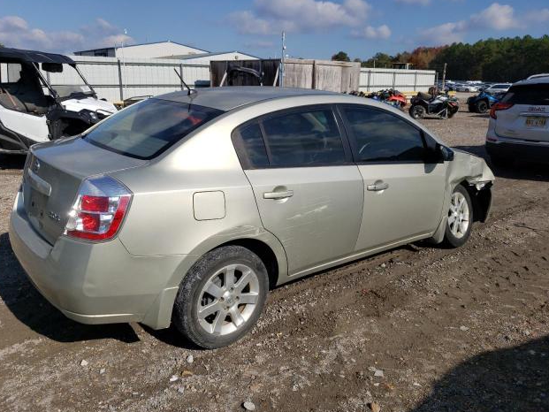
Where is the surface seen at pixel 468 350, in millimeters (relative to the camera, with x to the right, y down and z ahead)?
(1338, 999, 3291)

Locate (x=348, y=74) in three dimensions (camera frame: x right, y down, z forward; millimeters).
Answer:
(3664, -6479, 23415)

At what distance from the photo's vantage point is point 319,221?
3.49 meters

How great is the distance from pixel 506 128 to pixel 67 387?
828 centimetres

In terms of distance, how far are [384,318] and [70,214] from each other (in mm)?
2394

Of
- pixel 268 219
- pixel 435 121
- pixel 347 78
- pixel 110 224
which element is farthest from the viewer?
pixel 347 78

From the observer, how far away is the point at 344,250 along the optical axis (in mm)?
3803

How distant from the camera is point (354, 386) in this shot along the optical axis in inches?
113

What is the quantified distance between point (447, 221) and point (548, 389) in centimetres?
215

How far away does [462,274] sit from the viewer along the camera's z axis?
451 cm

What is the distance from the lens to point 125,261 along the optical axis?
2671 mm

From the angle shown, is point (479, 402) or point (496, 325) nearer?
point (479, 402)

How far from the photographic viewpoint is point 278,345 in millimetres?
3277

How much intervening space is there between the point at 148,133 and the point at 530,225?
4991 millimetres

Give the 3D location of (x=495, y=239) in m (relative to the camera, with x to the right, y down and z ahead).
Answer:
(2.54, 0.38, 5.46)

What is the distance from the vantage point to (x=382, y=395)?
2.81m

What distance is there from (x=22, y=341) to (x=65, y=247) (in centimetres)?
101

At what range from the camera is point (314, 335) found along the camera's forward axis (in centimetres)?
341

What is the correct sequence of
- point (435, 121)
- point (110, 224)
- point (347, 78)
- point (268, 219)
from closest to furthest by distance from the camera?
1. point (110, 224)
2. point (268, 219)
3. point (435, 121)
4. point (347, 78)

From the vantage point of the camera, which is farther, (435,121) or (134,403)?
(435,121)

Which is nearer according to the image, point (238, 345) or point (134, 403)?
point (134, 403)

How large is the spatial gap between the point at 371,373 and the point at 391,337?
489mm

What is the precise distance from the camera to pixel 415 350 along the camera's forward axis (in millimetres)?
3276
